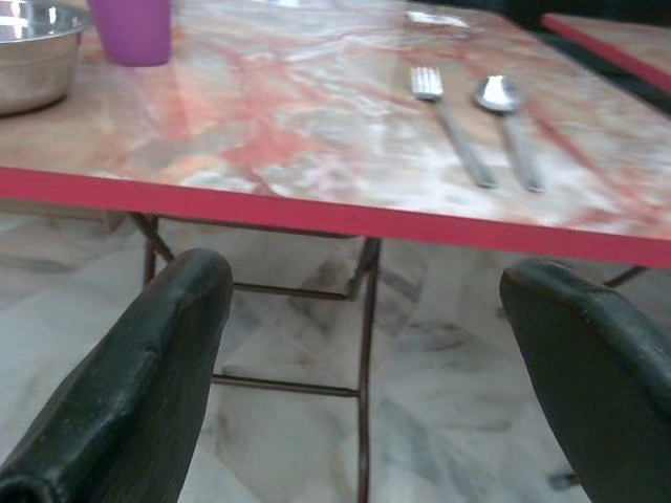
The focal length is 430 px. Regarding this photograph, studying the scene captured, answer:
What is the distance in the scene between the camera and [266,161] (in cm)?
25.2

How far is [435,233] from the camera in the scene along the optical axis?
9.20 inches

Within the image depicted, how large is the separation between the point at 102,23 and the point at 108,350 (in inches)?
14.47

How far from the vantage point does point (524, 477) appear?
878 mm

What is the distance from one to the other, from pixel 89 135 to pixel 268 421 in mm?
778

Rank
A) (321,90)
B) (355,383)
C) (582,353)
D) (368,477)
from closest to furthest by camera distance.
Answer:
1. (582,353)
2. (321,90)
3. (368,477)
4. (355,383)

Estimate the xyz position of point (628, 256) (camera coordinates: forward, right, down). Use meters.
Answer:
(0.241, 0.163, 0.004)

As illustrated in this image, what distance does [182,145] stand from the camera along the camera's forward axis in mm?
256

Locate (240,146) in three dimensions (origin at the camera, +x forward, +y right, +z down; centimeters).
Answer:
(26.5, -6.2, -6.4)

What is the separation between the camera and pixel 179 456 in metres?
0.07

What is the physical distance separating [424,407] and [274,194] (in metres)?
0.89

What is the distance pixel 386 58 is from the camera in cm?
53.9

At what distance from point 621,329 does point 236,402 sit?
0.95m

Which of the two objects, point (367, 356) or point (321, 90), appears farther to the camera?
point (367, 356)

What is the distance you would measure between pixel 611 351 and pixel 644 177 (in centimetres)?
32.2

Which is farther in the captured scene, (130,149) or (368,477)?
(368,477)

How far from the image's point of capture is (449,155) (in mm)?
299

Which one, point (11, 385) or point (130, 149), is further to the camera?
point (11, 385)

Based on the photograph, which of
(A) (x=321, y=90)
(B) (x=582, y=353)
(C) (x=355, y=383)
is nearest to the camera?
(B) (x=582, y=353)

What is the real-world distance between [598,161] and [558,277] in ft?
0.98

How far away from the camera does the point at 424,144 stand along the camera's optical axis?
12.19 inches

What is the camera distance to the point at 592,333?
0.07 metres

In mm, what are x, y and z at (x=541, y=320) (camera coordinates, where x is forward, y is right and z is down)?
(85, 40, 14)
